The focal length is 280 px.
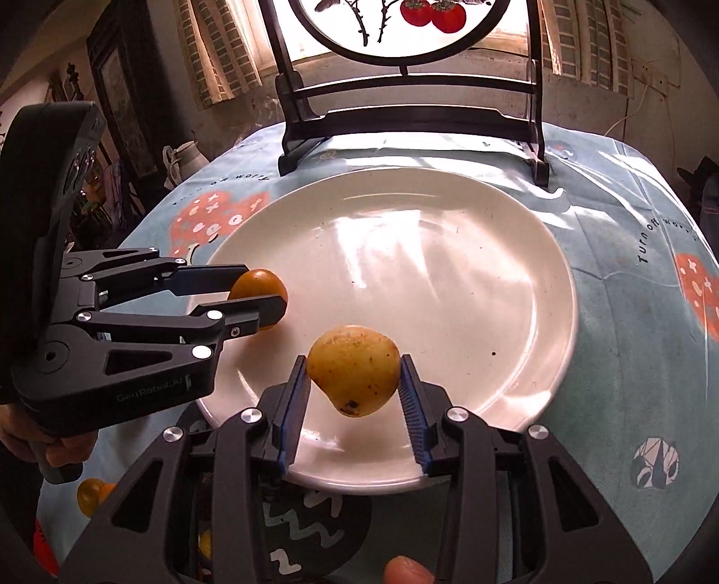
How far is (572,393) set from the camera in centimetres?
11.3

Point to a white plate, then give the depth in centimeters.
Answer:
[427,270], 18.8 centimeters

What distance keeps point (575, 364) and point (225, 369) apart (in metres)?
0.215

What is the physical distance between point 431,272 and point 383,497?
144mm

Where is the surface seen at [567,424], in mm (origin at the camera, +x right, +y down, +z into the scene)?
(114, 71, 104)

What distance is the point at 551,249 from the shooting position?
14.3 cm

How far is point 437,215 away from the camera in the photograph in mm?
222

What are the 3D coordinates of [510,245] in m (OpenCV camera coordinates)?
(0.113, -0.035, 0.178)

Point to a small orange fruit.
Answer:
(92,494)

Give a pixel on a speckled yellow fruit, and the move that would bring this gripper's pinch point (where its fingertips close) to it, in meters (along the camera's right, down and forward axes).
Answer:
(353,382), offset (-0.002, -0.004, -0.033)

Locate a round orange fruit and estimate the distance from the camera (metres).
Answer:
(259, 283), 0.159 metres

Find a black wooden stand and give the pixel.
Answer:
(405, 117)

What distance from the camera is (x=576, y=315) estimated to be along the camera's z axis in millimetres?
108

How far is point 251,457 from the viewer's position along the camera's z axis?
6.2 cm

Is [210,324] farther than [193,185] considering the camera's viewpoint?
No

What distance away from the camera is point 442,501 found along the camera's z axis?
0.101m

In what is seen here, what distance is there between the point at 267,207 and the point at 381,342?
0.187 meters

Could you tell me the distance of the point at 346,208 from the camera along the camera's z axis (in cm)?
24.8

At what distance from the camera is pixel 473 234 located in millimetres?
200

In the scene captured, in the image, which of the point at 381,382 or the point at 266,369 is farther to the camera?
the point at 266,369

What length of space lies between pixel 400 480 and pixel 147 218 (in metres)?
0.509

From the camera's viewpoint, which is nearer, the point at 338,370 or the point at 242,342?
the point at 338,370
